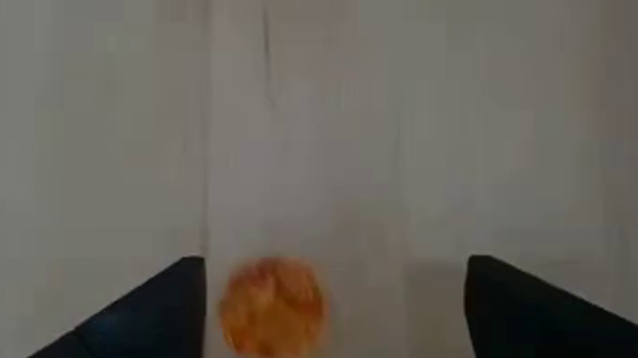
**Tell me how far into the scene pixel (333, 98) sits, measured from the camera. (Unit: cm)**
14.8 cm

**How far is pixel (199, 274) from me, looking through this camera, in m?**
0.098 m

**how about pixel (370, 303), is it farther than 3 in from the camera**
yes

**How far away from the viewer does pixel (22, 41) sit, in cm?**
15.0 cm

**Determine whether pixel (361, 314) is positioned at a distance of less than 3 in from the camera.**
no

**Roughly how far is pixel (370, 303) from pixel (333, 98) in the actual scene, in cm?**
5.0 cm

